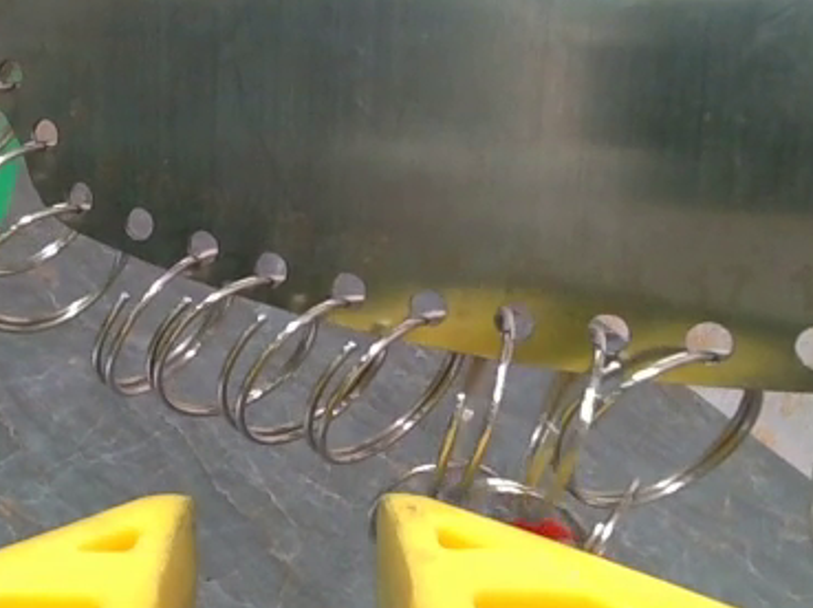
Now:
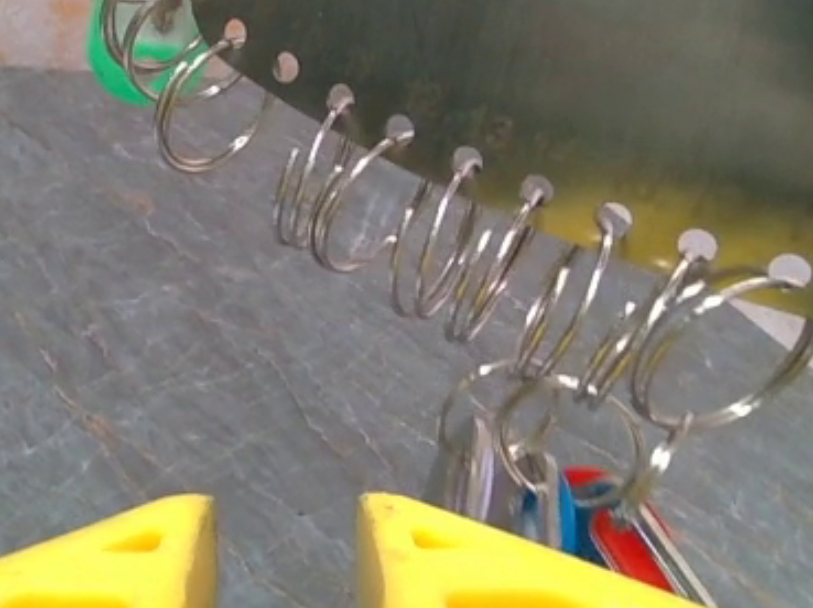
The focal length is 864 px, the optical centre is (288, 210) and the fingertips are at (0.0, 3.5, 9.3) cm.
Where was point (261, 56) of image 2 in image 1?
[111, 216]
